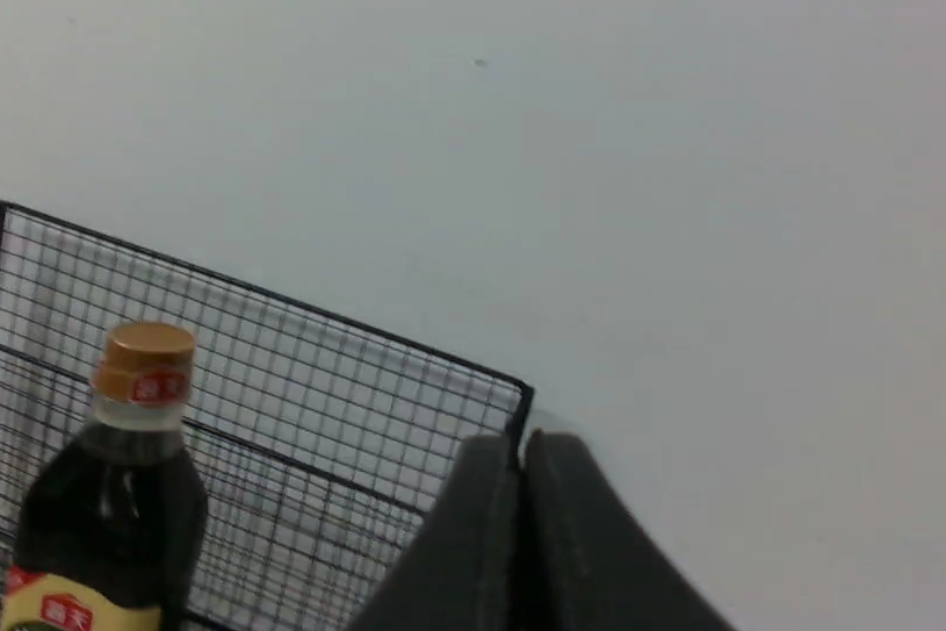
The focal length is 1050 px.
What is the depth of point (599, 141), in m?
0.546
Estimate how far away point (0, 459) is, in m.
0.718
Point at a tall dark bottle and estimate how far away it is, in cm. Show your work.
Location: (113, 515)
Endpoints: (40, 473), (206, 504)
Size in the image = √((206 - 40)² + (504 - 473)²) = 169 px
Real size ≈ 6.3 cm
Depth = focal length × real size / size in the image = 1050 × 6.3 / 169 = 39.1 cm
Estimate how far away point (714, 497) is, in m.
0.557
